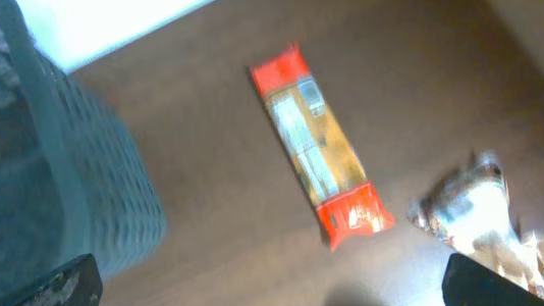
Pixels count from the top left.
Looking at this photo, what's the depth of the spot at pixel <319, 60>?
In camera coordinates, the spot at pixel <319, 60> has a depth of 0.541 meters.

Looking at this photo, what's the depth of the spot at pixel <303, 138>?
In camera coordinates, the spot at pixel <303, 138> has a depth of 0.483 meters.

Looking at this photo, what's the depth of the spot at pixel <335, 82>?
In camera coordinates, the spot at pixel <335, 82> has a depth of 0.531 meters.

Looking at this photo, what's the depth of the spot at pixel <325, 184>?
In camera coordinates, the spot at pixel <325, 184> has a depth of 0.465 meters.

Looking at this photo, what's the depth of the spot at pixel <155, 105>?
In camera coordinates, the spot at pixel <155, 105> has a depth of 0.550 meters.

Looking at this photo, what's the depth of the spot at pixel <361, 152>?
In camera coordinates, the spot at pixel <361, 152> has a depth of 0.503 meters.

